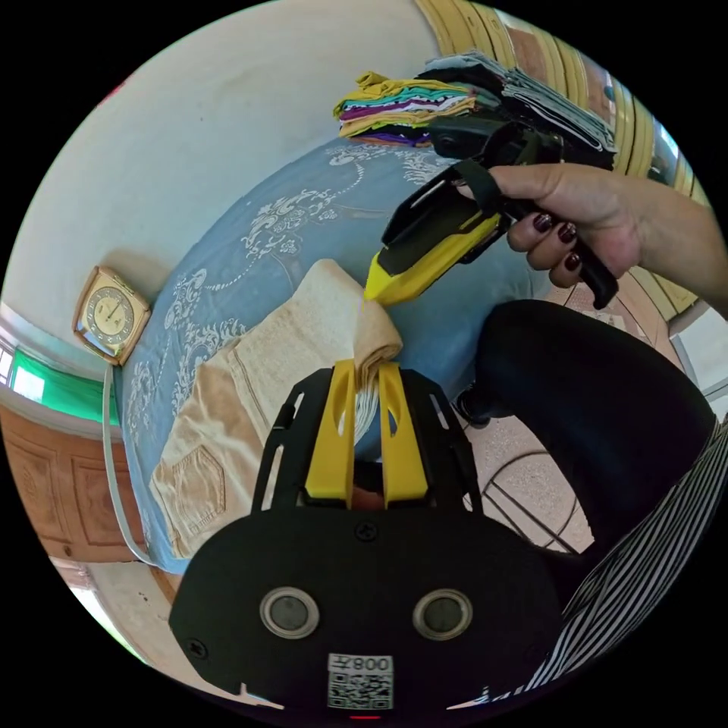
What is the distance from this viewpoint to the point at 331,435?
0.079 m

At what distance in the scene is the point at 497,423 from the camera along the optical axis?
29.18 inches

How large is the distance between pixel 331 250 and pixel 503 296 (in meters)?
0.323

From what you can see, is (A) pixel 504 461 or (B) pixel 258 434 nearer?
(B) pixel 258 434

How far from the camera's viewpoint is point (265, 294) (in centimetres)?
40.7

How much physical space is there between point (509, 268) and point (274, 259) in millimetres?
481

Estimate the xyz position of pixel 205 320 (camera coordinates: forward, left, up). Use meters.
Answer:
(0.459, 0.434, 0.137)

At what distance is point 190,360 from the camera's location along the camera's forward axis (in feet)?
1.432

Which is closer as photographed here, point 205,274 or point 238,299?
point 238,299

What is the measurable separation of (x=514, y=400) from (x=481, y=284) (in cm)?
16.9

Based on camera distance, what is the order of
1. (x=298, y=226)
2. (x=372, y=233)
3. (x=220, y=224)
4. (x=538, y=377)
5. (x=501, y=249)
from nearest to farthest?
(x=538, y=377)
(x=501, y=249)
(x=372, y=233)
(x=298, y=226)
(x=220, y=224)

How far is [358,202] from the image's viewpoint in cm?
41.2

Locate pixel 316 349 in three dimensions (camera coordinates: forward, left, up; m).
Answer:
(0.302, 0.075, 0.032)

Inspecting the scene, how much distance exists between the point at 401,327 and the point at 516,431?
760mm

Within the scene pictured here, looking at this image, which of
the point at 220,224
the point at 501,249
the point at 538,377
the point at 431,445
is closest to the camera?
the point at 431,445

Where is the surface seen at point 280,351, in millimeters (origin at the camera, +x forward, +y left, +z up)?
(323, 141, 33)

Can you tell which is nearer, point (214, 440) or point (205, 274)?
point (214, 440)

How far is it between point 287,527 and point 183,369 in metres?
0.615

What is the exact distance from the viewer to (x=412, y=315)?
0.276m

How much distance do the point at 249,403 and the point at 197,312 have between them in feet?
1.350

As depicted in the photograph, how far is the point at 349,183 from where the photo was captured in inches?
17.90

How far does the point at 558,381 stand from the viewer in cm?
17.1

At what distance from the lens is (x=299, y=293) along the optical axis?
34.6 centimetres
